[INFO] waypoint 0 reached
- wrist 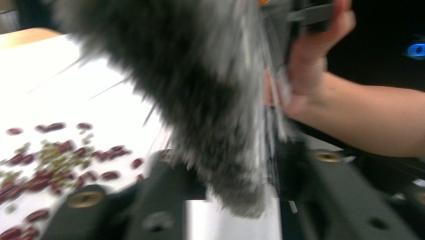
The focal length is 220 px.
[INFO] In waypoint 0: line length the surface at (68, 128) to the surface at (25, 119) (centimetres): 5.2
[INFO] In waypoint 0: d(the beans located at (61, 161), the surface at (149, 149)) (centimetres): 9.5
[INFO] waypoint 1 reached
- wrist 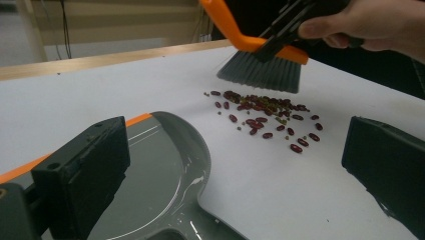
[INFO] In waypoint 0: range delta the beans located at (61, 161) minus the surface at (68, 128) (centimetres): -4.1
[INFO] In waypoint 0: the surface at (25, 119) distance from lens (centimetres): 26.8
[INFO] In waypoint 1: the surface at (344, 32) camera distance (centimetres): 25.7
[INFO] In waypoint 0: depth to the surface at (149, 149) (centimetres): 28.1
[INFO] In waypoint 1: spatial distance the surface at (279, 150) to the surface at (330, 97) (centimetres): 22.6
